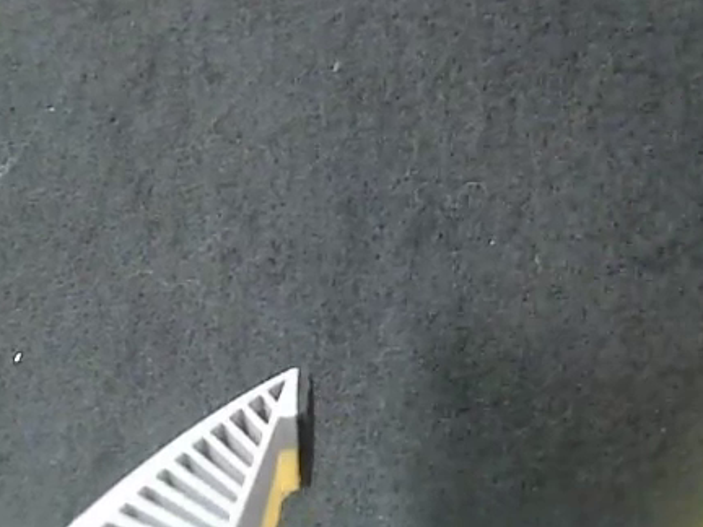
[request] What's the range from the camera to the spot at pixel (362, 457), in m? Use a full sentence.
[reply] Looking through the camera, the spot at pixel (362, 457) is about 0.15 metres away.
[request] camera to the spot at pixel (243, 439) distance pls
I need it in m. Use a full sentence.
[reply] The spot at pixel (243, 439) appears at a camera distance of 0.11 metres.
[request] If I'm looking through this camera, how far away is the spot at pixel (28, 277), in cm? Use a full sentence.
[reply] In this image, the depth of the spot at pixel (28, 277) is roughly 18 centimetres.
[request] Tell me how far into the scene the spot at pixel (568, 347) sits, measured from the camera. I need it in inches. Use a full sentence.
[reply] From the lens, the spot at pixel (568, 347) is about 6 inches away.
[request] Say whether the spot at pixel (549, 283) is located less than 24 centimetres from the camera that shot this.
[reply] yep
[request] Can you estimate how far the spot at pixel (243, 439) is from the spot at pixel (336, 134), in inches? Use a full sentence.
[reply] The straight-line distance between the spot at pixel (336, 134) and the spot at pixel (243, 439) is 3 inches.
